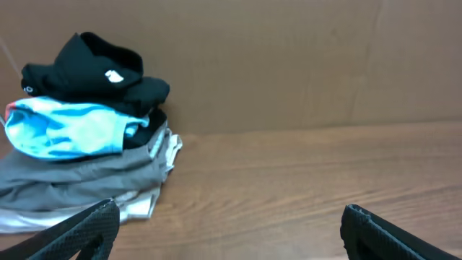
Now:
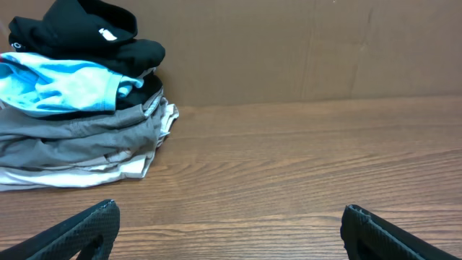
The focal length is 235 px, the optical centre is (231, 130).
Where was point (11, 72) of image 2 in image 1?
[24, 117]
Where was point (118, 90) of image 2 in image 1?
[125, 131]
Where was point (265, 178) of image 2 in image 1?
[267, 218]
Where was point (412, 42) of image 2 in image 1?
[409, 72]
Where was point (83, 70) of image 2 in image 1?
[92, 113]
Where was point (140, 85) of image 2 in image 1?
[146, 124]
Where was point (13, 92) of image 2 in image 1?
[25, 137]
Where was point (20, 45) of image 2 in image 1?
[32, 89]
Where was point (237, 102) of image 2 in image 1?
[239, 130]
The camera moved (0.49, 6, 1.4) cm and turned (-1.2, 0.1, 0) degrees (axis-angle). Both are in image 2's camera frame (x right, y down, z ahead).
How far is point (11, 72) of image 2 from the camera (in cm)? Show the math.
Match in image 1: (24, 117)
Lens distortion: small
Without the rotation = (24, 117) rotated by (1.2, -0.1, 0) degrees = (23, 112)
Parallax in y = 112 - 72 = 40 px
Pixels from centre = 112 - 130 = -18 px
Depth = (focal length × move down - pixels from centre × move ahead) / parallax = (235 × 6 - (-18) × 1.4) / 40 = (1410 - (-25.2)) / 40 = 1435.2 / 40 = 35.9 cm
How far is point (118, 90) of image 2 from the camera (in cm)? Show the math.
Match in image 1: (125, 131)
Lens distortion: small
Without the rotation = (125, 131) rotated by (1.2, -0.1, 0) degrees = (124, 126)
Parallax in y = 126 - 90 = 36 px
Pixels from centre = 126 - 130 = -4 px
Depth = (focal length × move down - pixels from centre × move ahead) / parallax = (235 × 6 - (-4) × 1.4) / 36 = (1410 - (-5.6)) / 36 = 1415.6 / 36 = 39.3 cm
